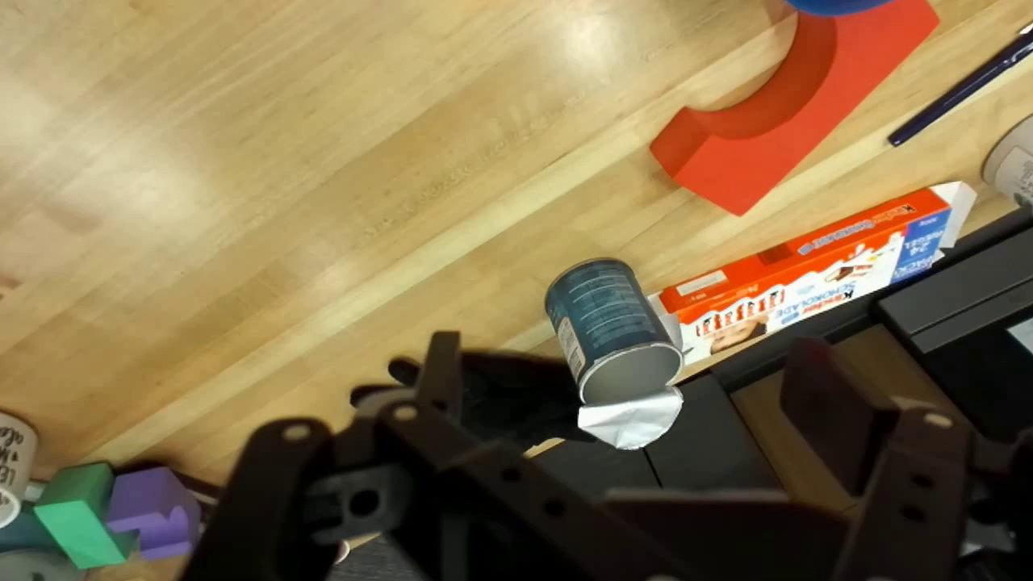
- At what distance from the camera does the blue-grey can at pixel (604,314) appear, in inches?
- The camera is 16 in from the blue-grey can at pixel (604,314).
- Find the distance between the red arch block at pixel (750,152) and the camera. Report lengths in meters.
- Around 0.35 m.
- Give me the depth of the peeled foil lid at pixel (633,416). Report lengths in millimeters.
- Looks like 425 mm.
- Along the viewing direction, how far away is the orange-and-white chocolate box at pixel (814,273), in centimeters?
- It's 48 cm away.
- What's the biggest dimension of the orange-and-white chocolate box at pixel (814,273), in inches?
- Maybe 10 in.
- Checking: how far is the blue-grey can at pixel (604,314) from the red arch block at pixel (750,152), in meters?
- They're about 0.14 m apart.
